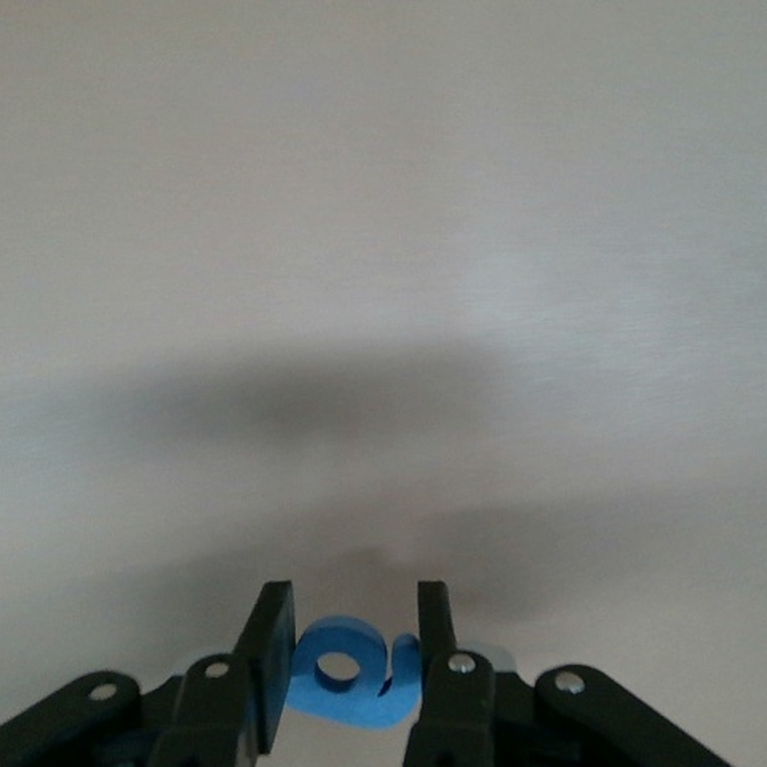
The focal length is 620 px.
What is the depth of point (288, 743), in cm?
19.7
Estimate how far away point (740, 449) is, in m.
0.19
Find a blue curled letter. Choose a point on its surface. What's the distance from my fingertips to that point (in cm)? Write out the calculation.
Where the fingertips would meet: pixel (354, 611), depth ≈ 16.4 cm
Blue curled letter: pixel (371, 702), depth ≈ 15.2 cm
Forward = object depth - fingertip depth = 15.2 - 16.4 = -1.2 cm
Right of the fingertips ≈ 0.5 cm
Down from the fingertips ≈ 1.8 cm
Straight-line distance = √(forward² + right² + down²) = √((-1.2)² + 0.5² + 1.8²) = 2.2 cm
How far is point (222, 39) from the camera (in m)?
0.19
